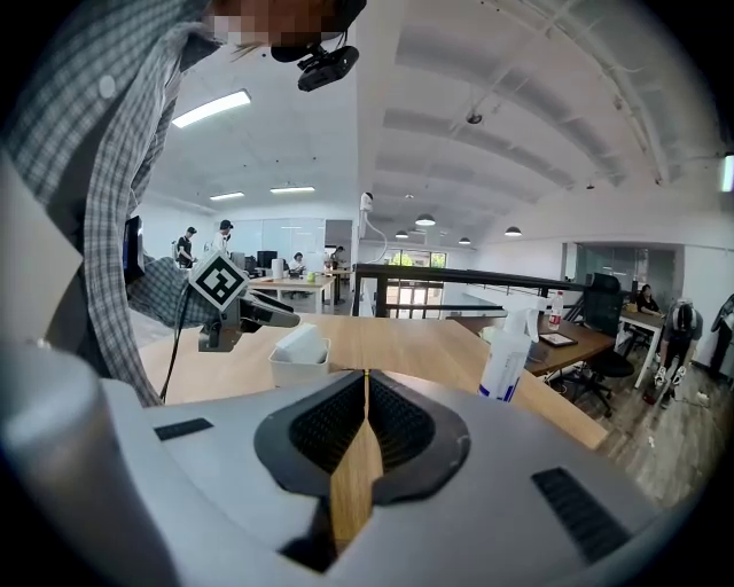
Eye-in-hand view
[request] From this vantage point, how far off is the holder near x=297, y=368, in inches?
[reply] 12.8 inches.
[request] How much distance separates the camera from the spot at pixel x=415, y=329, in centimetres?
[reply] 72.6 centimetres.
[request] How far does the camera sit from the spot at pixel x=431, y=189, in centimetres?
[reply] 472.0 centimetres.
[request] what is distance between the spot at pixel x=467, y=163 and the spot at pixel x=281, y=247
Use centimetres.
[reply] 563.1 centimetres.
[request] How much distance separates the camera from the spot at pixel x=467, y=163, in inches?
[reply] 130.2 inches.
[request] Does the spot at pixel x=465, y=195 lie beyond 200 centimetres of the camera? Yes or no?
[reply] Yes.
